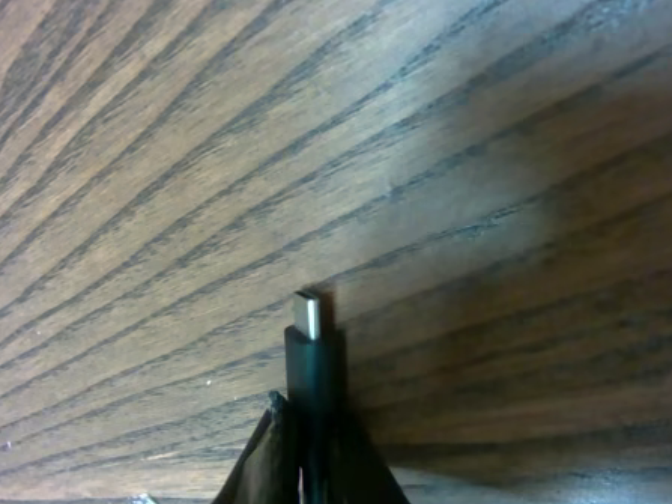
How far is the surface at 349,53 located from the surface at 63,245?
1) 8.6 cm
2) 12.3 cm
1
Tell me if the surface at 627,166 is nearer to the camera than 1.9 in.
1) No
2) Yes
1
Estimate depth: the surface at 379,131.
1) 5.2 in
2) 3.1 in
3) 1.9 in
2
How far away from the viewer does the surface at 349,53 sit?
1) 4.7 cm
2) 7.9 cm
2
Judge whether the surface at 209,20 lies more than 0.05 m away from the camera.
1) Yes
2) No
1
